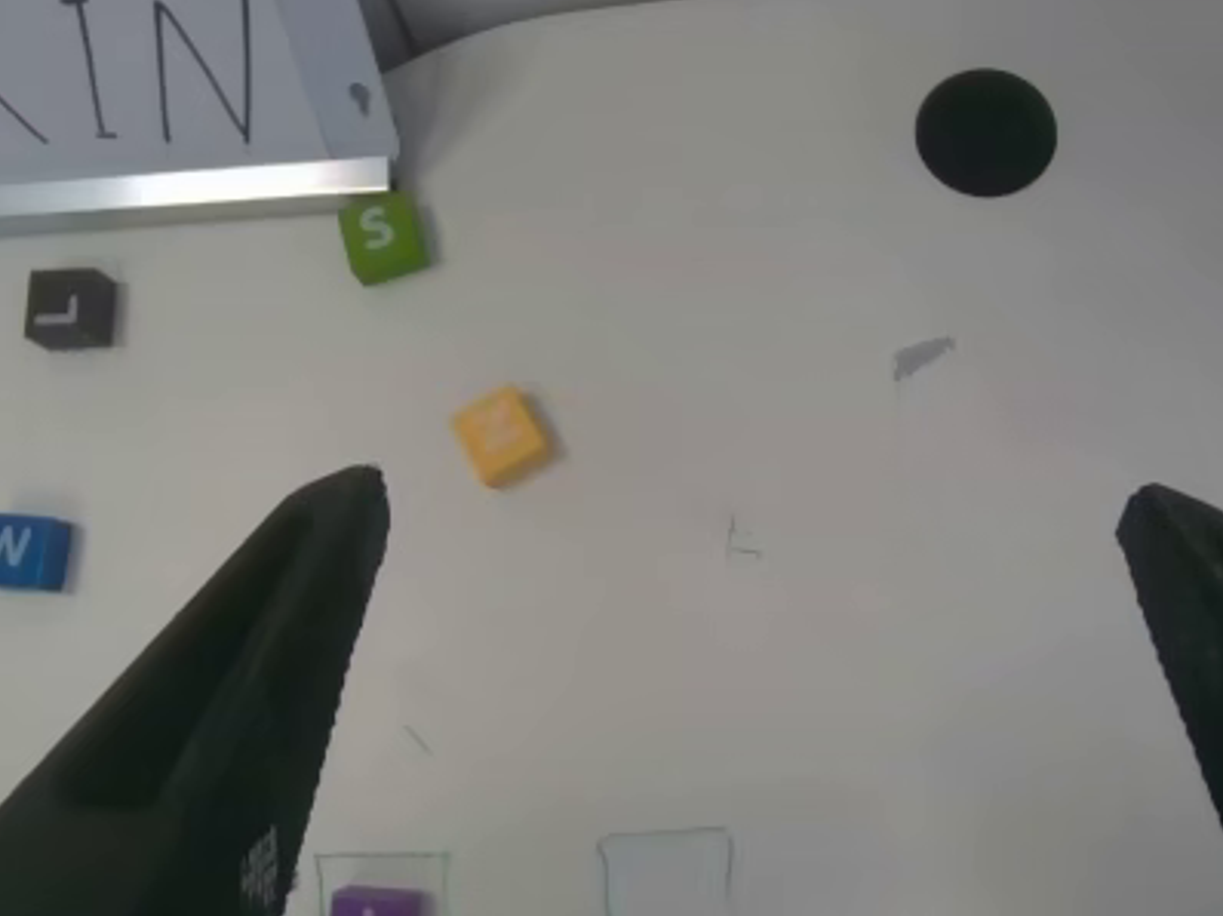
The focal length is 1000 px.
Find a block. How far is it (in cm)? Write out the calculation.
Pixel: (385, 247)
Edge pixels: (373, 196), (392, 277)
Size in the image = √((392 − 373)² + (277 − 196)²) = 83 px
Actual size ≈ 3.4 cm
Depth = focal length × actual size ÷ size in the image = 1000 × 3.4 ÷ 83 = 41.0 cm
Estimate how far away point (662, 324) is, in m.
0.41
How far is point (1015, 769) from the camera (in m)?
0.38
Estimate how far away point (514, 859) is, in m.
0.38
